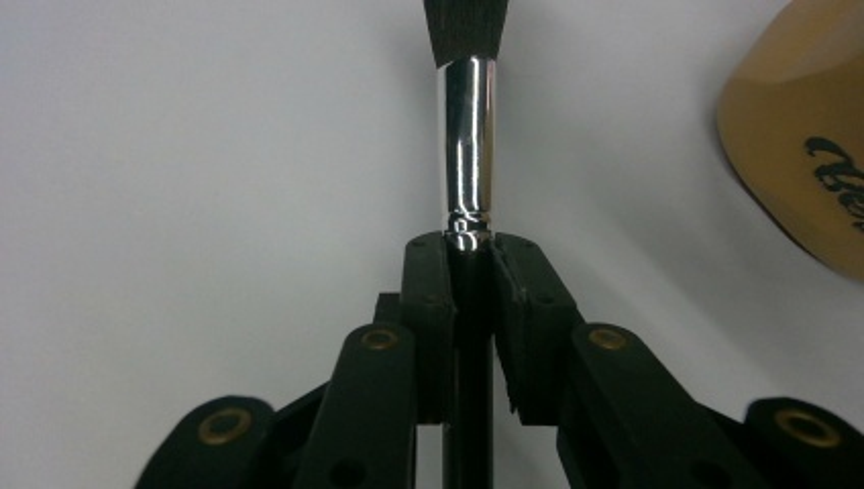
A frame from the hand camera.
the silver ferrule located at [465, 76]_width = 1.0 centimeters.
depth to the silver ferrule located at [465, 76] = 8.7 centimeters.
the silver ferrule located at [465, 76] actual length = 3.7 centimeters.
